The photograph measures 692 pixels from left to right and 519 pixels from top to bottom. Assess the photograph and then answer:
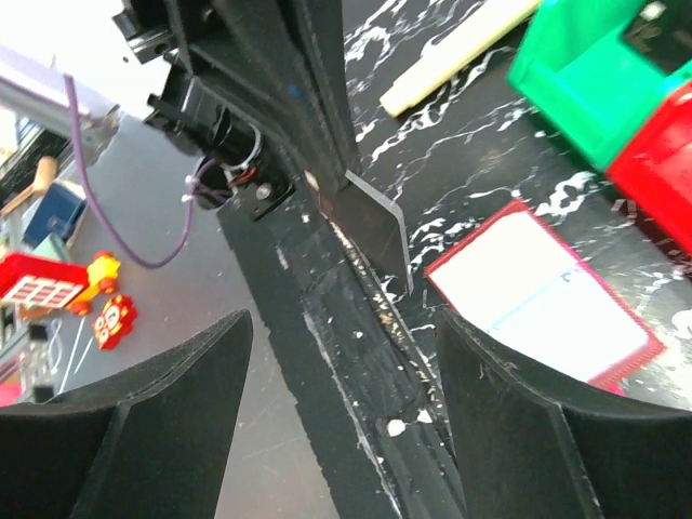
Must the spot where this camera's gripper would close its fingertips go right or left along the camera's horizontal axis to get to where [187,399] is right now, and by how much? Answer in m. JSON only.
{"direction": "left", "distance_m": 0.032}

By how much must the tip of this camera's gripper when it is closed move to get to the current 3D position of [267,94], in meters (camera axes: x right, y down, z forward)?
(-0.028, -0.083, 0.008)

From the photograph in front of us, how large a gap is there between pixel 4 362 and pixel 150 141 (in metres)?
0.437

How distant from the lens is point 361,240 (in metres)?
0.191

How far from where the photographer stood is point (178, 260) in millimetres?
565

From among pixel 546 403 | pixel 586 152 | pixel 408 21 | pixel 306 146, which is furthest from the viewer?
pixel 408 21

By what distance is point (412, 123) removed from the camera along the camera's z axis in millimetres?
440

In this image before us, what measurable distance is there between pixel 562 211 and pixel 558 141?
0.065 meters

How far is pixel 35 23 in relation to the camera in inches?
13.32

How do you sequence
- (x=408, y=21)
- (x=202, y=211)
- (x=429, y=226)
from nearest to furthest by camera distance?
(x=429, y=226), (x=408, y=21), (x=202, y=211)

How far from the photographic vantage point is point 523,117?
384 mm

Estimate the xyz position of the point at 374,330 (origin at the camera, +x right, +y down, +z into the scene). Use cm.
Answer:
(2.7, 6.4, 40.8)

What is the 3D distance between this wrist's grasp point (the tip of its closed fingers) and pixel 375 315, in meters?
0.266

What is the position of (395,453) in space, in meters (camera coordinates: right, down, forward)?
(0.042, 0.165, 0.369)

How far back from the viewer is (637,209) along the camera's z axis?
32.3cm

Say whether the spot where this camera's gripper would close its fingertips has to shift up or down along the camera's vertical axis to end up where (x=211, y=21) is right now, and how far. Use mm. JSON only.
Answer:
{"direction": "up", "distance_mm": 108}

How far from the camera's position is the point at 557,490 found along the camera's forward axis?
0.065 meters

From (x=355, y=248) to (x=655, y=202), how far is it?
0.255m

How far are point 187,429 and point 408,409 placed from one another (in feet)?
1.016

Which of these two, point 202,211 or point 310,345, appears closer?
point 310,345

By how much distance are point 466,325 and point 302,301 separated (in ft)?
1.107

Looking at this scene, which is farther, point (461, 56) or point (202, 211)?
point (202, 211)

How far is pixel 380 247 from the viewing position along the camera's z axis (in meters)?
0.183

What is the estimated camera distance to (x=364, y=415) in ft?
1.284

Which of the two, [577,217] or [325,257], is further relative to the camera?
[325,257]

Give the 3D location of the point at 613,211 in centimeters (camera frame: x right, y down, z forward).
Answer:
(21.0, -4.1, 33.1)

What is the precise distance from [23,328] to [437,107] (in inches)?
28.02
